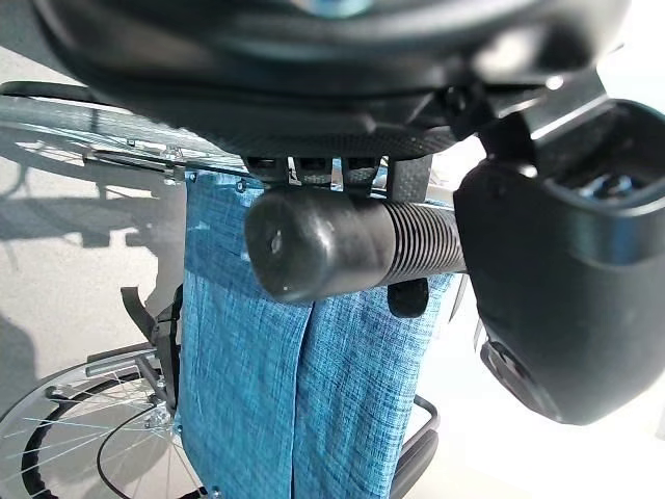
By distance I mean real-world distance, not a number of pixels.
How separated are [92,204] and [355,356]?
715 millimetres

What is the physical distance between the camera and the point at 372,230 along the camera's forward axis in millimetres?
82

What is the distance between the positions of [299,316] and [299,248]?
10.76 inches

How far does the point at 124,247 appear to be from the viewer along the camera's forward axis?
0.746 metres

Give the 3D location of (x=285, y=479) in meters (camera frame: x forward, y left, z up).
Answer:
(0.372, 0.074, -0.258)

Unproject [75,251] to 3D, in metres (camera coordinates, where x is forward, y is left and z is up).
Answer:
(0.679, 0.588, 0.022)

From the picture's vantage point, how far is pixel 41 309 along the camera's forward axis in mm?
657

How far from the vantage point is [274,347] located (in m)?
0.361

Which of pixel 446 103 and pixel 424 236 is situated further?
pixel 424 236

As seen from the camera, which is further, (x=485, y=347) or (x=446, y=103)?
(x=485, y=347)

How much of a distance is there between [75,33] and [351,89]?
0.039m

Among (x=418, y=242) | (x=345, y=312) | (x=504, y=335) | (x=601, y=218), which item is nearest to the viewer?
(x=601, y=218)

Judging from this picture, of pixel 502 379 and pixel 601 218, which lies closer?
pixel 601 218

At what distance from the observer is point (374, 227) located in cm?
8.3

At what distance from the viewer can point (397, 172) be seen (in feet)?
0.370

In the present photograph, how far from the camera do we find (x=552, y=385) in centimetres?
6.6

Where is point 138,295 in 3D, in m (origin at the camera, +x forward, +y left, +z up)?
(0.797, 0.529, -0.087)

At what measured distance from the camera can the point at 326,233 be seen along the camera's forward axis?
7.0cm

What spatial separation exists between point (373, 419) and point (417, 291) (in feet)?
0.652

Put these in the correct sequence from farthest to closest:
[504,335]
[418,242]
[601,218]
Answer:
[418,242], [504,335], [601,218]

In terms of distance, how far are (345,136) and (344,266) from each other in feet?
0.096

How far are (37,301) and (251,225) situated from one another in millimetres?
851

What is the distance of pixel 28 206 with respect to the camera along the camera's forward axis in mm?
604
